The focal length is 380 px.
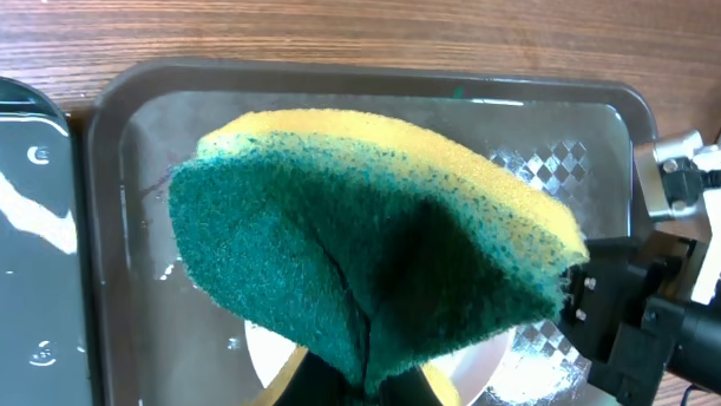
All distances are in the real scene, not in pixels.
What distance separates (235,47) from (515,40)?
203 millimetres

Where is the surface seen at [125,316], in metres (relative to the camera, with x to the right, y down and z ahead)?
(-0.128, 0.062, 0.207)

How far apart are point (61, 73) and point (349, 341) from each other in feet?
0.738

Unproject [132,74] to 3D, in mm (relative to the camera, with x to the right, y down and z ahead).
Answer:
(-120, -67, 200)

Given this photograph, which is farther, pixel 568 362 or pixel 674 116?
pixel 674 116

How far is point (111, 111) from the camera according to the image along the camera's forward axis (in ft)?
0.654

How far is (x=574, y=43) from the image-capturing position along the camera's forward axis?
0.306m

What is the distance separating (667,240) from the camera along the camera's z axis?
206mm

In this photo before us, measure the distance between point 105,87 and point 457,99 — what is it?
0.213 metres

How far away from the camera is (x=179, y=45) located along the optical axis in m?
0.218

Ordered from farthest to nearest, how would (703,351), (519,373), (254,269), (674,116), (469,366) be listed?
(674,116) > (519,373) > (469,366) > (703,351) > (254,269)

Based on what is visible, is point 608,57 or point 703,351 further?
point 608,57

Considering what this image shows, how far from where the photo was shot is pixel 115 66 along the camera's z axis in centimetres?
20.8

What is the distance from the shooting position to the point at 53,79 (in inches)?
7.84

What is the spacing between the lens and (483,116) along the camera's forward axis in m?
0.277

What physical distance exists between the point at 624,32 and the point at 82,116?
0.404m

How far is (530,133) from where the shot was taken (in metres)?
0.291

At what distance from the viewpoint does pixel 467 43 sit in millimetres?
276

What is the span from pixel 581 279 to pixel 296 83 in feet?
0.662

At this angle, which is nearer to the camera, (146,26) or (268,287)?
(268,287)

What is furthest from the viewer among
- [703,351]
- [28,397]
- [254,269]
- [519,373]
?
[519,373]

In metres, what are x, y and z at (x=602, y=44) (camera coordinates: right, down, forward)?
(0.201, -0.132, 0.315)

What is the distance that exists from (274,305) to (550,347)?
30.6 cm
